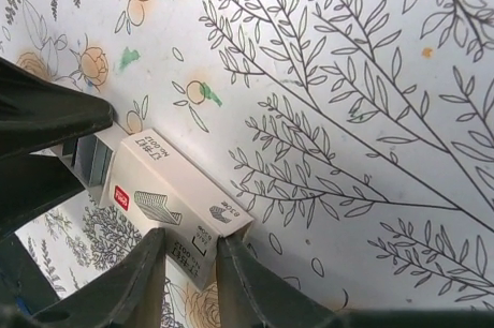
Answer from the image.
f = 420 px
Checking alignment with the small white staple box seen at column 134, row 173: does the arm go left or right? -> left
Distance the end effector must still advance to come level with the small white staple box seen at column 134, row 173? Measure in millimetres. Digits only. -> 19
